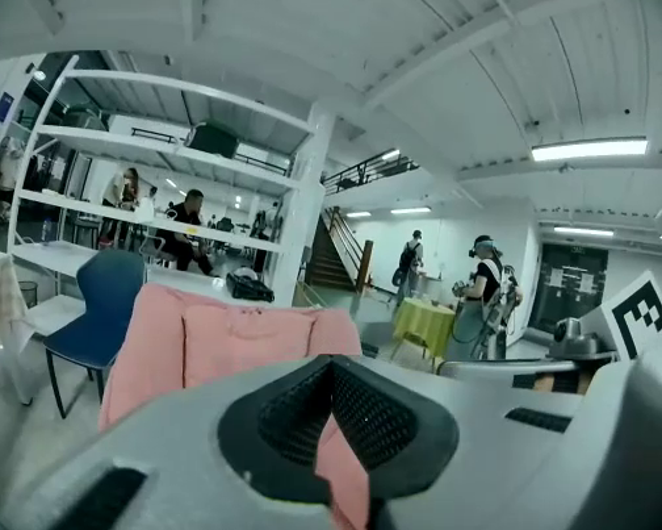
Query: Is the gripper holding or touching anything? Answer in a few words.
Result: Yes, soft pink fabric
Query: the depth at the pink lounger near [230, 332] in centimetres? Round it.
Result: 47 cm
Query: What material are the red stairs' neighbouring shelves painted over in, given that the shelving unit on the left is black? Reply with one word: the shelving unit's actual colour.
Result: White
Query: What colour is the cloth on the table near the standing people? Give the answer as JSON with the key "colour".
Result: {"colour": "yellow-green"}
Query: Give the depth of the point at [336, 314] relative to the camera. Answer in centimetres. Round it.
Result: 66 cm
